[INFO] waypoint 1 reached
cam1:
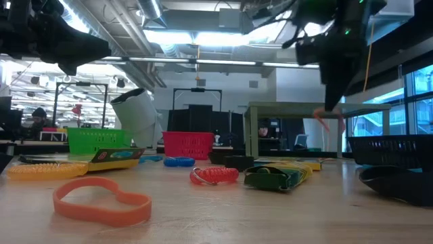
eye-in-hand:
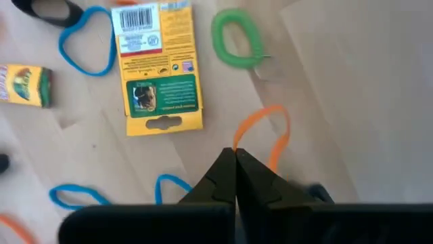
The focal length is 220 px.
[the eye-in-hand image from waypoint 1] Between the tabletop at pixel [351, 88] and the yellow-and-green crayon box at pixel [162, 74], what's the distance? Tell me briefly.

Around 17.2 centimeters, point to point.

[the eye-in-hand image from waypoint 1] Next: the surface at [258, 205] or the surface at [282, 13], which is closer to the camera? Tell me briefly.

Going with the surface at [258, 205].

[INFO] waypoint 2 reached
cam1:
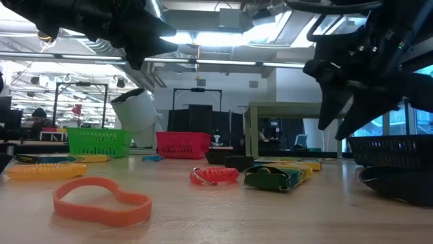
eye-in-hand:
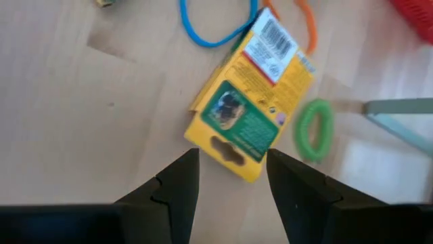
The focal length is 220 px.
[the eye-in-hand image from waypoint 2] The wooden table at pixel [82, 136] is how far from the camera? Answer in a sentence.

The camera is 12.6 centimeters from the wooden table at pixel [82, 136].

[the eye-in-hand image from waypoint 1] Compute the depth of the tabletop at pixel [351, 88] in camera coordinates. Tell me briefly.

Somewhere near 19.9 centimeters.

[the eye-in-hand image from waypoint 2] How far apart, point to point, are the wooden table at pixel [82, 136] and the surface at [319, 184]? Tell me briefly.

Looks like 12.4 centimeters.

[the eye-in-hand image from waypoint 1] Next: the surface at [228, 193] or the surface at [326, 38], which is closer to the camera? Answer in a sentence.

The surface at [228, 193] is nearer the lens.

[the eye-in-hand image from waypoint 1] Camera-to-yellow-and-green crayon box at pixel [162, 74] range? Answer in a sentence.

It's roughly 19.4 centimeters from the lens.

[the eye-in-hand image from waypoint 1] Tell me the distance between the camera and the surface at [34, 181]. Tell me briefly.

22.1 centimeters.

